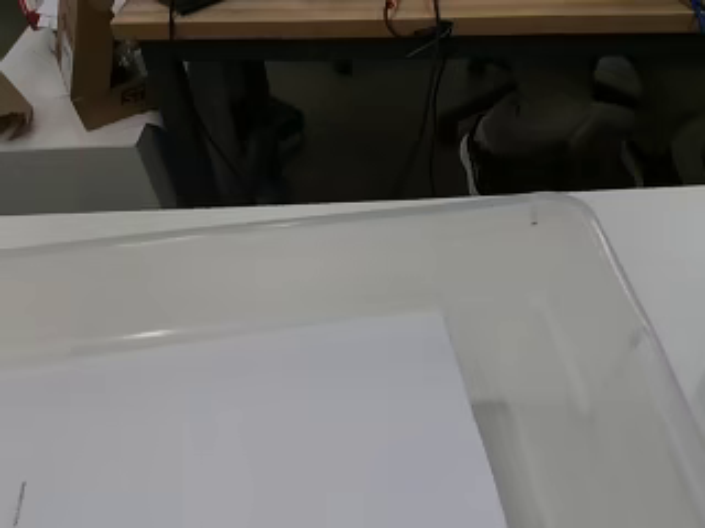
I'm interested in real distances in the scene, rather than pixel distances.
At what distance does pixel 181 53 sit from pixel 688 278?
80.4cm

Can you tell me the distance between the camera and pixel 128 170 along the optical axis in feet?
4.119

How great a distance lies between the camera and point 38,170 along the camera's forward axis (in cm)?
125.7

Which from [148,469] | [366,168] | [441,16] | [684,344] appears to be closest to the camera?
[148,469]

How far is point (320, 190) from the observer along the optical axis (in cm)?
180.2

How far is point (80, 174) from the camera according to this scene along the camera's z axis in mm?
1268

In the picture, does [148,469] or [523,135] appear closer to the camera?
[148,469]

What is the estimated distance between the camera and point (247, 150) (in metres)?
1.676

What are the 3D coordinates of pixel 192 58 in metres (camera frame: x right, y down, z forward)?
(-0.250, -0.317, 1.034)

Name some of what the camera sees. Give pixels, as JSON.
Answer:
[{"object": "clear box", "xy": [331, 236]}]

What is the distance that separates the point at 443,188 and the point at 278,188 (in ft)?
1.453

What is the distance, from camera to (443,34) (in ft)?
3.130

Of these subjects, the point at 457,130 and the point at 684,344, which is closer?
the point at 684,344

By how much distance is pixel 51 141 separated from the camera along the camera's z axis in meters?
1.228

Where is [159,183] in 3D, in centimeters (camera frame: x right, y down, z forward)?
(-38.1, -15.7, 130.6)

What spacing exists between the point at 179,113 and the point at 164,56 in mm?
111

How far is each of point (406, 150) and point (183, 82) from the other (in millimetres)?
900

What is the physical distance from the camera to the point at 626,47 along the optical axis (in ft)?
3.171
